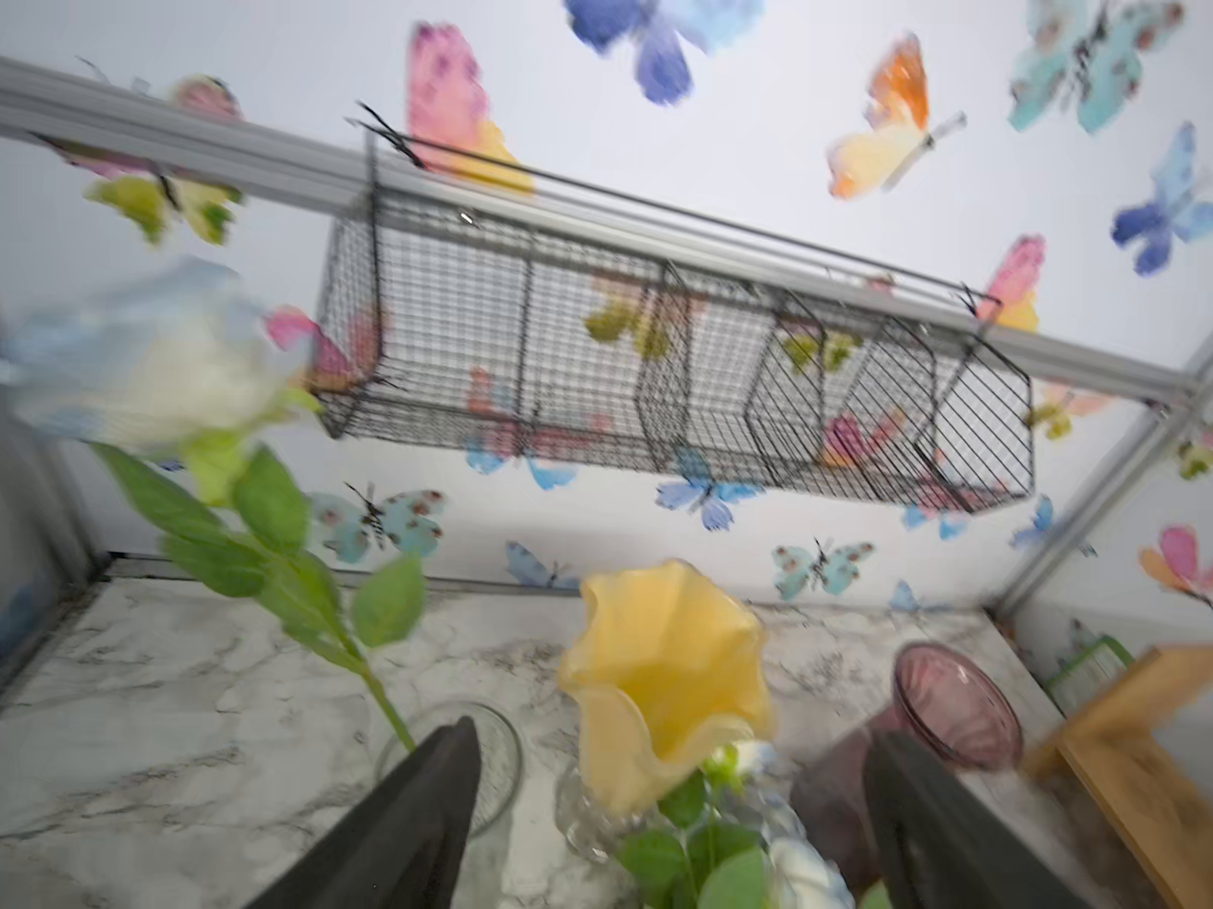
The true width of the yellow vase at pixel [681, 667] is 12.7 cm.
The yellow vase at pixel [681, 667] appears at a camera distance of 37.9 cm.
